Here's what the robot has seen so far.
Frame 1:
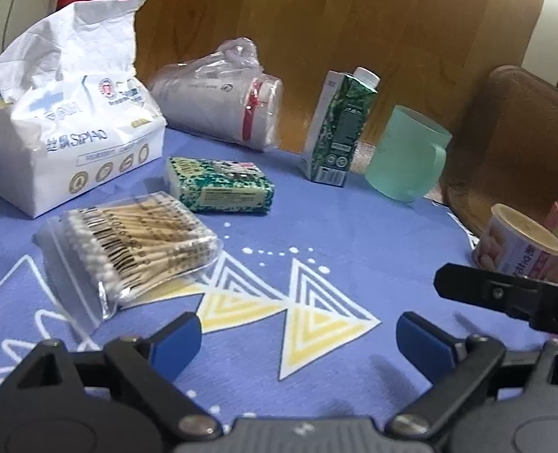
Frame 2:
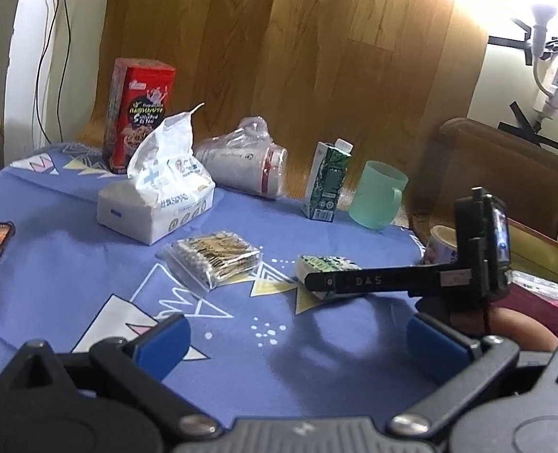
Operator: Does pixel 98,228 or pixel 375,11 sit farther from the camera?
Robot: pixel 375,11
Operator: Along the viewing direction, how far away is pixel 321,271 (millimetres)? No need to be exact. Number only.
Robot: 335
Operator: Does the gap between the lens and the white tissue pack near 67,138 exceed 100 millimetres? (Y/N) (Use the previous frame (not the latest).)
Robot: Y.
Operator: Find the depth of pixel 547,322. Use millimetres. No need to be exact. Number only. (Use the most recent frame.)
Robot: 307
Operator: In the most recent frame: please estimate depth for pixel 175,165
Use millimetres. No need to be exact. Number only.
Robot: 438
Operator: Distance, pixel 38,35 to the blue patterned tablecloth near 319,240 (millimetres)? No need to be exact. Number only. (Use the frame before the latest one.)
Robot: 239
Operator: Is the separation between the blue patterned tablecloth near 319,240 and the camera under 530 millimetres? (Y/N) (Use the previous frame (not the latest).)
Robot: Y.
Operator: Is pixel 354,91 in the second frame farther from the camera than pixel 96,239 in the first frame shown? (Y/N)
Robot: Y.
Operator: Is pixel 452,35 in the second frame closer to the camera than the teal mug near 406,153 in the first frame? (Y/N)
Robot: N.
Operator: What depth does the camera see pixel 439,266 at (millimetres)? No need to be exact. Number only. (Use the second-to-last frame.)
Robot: 277
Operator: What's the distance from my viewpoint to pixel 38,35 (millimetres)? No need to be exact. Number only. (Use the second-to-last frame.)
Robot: 157
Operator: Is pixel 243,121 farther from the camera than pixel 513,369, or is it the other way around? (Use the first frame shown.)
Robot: pixel 243,121
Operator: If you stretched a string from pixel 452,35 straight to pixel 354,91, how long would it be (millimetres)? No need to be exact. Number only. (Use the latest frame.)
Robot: 220
